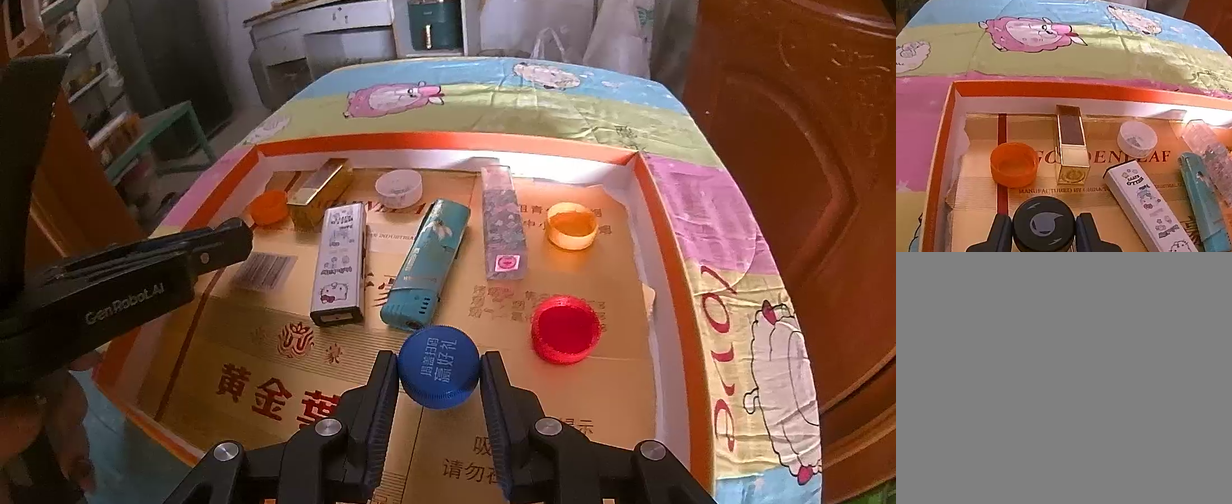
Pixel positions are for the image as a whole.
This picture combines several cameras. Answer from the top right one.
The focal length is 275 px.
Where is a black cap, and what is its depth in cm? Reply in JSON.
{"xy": [1043, 229], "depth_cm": 11.8}
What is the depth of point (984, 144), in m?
0.19
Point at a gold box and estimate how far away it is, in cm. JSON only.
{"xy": [1072, 146], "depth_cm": 17.3}
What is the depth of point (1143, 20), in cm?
41.3
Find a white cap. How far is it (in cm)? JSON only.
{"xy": [1137, 138], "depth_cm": 19.7}
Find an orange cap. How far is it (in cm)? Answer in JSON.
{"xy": [1014, 164], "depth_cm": 17.0}
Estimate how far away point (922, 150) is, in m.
0.18
